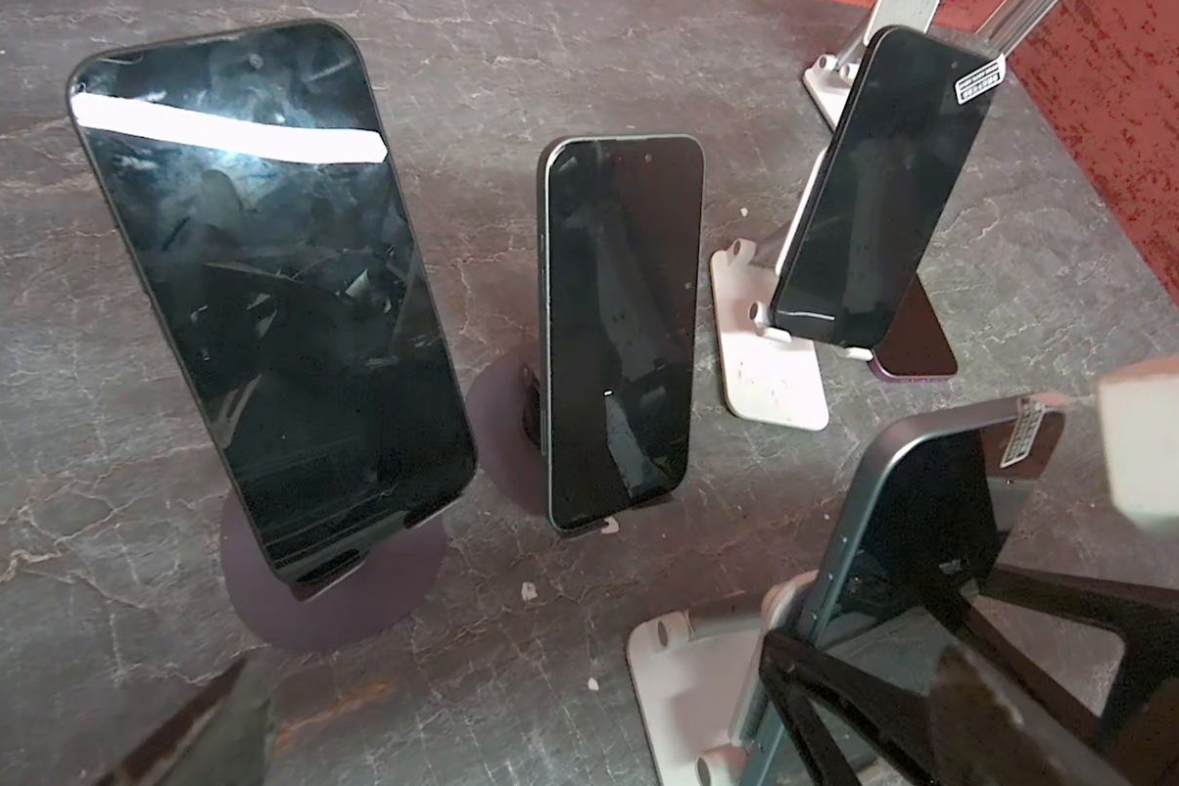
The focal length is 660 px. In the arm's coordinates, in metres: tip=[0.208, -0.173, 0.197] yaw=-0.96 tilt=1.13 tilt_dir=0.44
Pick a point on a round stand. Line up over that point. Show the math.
Round stand: pixel (495, 398)
Spot straight below the gripper: (421, 767)
Offset right in the picture ≈ 0.014 m
Offset up in the picture ≈ 0.143 m
Picture right, in the arm's axes = (cos(yaw), sin(yaw)) = (cos(-0.96), sin(-0.96)) = (0.574, -0.819)
Picture up, in the arm's axes = (-sin(yaw), cos(yaw)) = (0.819, 0.574)
Move = offset right × picture right + offset up × picture up = 0.014 × (0.574, -0.819) + 0.143 × (0.819, 0.574) = (0.125, 0.071) m
New position = tip + move = (0.208, -0.173) + (0.125, 0.071) = (0.333, -0.102) m
Distance to move = √(0.125² + 0.071²) = 0.144 m
Lined up before moving (within 0.02 m)? 0.144 ≥ 0.02, so no
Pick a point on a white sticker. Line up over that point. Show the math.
White sticker: pixel (985, 76)
Spot straight below the gripper: (421, 767)
Offset right in the picture ≈ 0.200 m
Offset up in the picture ≈ 0.252 m
Picture right, in the arm's axes = (cos(yaw), sin(yaw)) = (cos(-0.96), sin(-0.96)) = (0.574, -0.819)
Picture up, in the arm's axes = (-sin(yaw), cos(yaw)) = (0.819, 0.574)
Move = offset right × picture right + offset up × picture up = 0.200 × (0.574, -0.819) + 0.252 × (0.819, 0.574) = (0.321, -0.019) m
New position = tip + move = (0.208, -0.173) + (0.321, -0.019) = (0.529, -0.192) m
Distance to move = √(0.321² + (-0.019)²) = 0.322 m
Lined up before moving (within 0.02 m)? 0.322 ≥ 0.02, so no
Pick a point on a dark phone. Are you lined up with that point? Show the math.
Dark phone: pixel (907, 129)
Spot straight below the gripper: (421, 767)
Offset right in the picture ≈ 0.172 m
Offset up in the picture ≈ 0.236 m
Picture right, in the arm's axes = (cos(yaw), sin(yaw)) = (cos(-0.96), sin(-0.96)) = (0.574, -0.819)
Picture up, in the arm's axes = (-sin(yaw), cos(yaw)) = (0.819, 0.574)
Move = offset right × picture right + offset up × picture up = 0.172 × (0.574, -0.819) + 0.236 × (0.819, 0.574) = (0.292, -0.005) m
New position = tip + move = (0.208, -0.173) + (0.292, -0.005) = (0.500, -0.178) m
Distance to move = √(0.292² + (-0.005)²) = 0.292 m
Lined up (within 0.02 m)? 0.292 ≥ 0.02, so no
